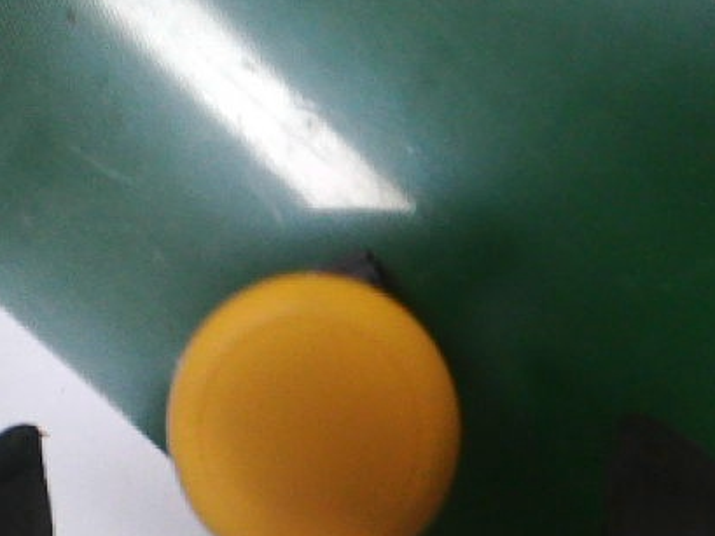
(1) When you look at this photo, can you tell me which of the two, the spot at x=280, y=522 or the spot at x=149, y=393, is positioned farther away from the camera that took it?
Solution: The spot at x=149, y=393
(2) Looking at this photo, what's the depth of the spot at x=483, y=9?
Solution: 0.187 m
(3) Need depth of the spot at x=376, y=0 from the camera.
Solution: 0.187 m
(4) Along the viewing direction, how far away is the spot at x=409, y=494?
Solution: 0.118 m
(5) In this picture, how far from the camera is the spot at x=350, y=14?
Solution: 0.187 m
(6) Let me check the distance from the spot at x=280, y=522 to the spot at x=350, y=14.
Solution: 0.114 m
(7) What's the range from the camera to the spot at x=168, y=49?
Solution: 0.188 m
